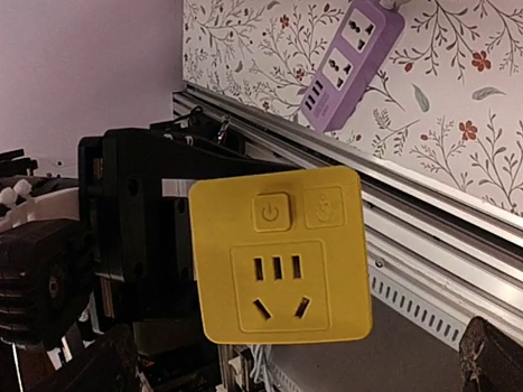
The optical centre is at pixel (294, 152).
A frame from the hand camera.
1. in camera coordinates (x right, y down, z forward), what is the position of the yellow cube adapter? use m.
(-0.004, 0.032, 0.126)
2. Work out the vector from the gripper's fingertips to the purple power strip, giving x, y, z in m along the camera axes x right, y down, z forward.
(0.072, -0.168, 0.254)
